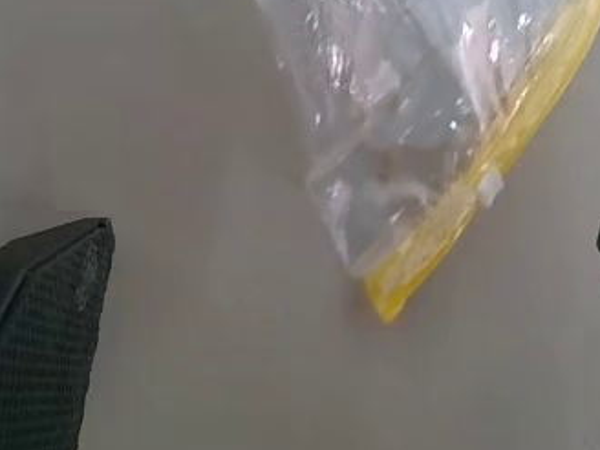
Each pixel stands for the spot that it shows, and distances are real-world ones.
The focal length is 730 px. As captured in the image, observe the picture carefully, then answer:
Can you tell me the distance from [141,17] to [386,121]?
61 millimetres

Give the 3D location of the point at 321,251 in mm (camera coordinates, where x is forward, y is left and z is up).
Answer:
(133, -4, -5)

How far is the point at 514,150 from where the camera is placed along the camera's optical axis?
18.4 centimetres

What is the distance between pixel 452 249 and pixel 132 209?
8.6 centimetres

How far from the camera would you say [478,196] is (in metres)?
0.169

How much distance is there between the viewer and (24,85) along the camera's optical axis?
0.094 meters

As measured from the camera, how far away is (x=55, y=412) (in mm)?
79

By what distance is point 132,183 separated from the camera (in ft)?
0.343

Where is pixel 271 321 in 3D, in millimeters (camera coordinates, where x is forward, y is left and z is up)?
(123, 5, -16)

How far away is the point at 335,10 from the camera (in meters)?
0.139

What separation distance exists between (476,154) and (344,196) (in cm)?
5.2

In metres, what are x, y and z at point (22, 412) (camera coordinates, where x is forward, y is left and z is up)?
(0.070, 0.027, -0.018)

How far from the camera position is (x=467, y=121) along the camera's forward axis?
0.570 feet

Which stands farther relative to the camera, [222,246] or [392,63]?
[392,63]

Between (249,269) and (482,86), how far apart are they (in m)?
0.091

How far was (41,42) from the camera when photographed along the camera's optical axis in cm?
9.6

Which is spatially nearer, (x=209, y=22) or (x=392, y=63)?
(x=209, y=22)

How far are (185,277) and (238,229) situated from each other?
0.045 ft

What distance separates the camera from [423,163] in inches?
6.26

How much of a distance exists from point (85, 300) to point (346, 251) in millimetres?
61

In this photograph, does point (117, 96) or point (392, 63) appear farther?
point (392, 63)
